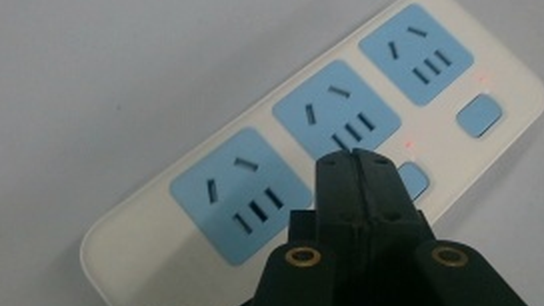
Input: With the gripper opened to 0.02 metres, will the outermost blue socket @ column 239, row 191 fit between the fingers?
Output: No
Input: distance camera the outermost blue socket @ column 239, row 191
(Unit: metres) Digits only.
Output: 0.139
